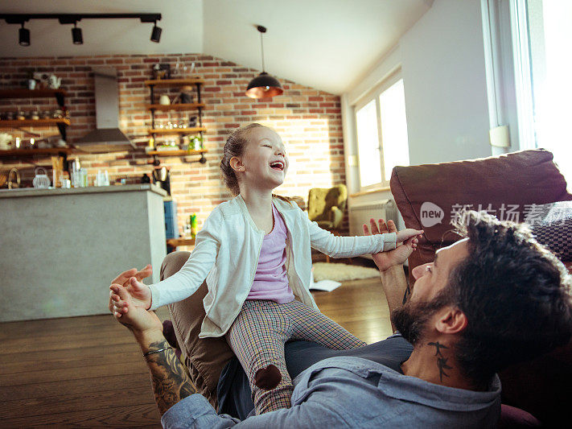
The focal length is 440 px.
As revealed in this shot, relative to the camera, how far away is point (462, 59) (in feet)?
10.6

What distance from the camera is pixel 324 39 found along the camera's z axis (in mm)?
4737

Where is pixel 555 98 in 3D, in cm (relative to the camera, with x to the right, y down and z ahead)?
(164, -71, 269)

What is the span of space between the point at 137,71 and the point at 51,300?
3730 mm

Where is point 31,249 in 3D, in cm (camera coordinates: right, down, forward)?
(-194, 27, 329)

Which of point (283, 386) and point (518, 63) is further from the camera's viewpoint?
point (518, 63)

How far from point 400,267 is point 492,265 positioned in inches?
24.0

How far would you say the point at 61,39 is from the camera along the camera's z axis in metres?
5.37

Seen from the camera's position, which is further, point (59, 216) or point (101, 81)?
point (101, 81)

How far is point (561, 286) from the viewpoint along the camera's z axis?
2.17 ft

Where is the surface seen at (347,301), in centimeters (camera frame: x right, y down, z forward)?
(45, 63, 317)

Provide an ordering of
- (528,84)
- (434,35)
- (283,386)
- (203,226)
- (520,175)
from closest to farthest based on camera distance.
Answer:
(283,386) < (203,226) < (520,175) < (528,84) < (434,35)

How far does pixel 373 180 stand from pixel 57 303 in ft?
13.1

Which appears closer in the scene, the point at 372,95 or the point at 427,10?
the point at 427,10

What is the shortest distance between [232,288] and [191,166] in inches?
194

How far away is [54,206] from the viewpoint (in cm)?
329

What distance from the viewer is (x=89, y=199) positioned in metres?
3.32

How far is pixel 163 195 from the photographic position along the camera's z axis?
13.3ft

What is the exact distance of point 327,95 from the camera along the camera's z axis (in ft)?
20.9

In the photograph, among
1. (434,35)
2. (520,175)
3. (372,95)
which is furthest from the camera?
(372,95)

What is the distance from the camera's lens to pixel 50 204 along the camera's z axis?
3294 millimetres

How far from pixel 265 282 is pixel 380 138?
4285 millimetres

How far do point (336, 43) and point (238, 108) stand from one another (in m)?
1.87
